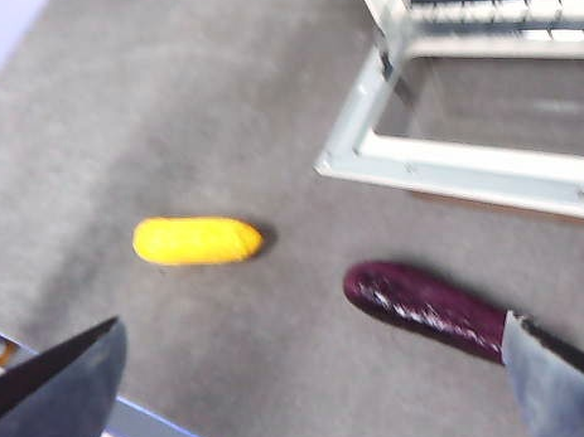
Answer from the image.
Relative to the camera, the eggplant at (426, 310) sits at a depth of 15 inches.
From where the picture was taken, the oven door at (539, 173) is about 15 inches away.
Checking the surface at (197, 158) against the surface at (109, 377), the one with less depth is the surface at (109, 377).
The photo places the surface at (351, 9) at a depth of 24 inches.
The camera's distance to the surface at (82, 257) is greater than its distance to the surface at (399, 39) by 4 inches.
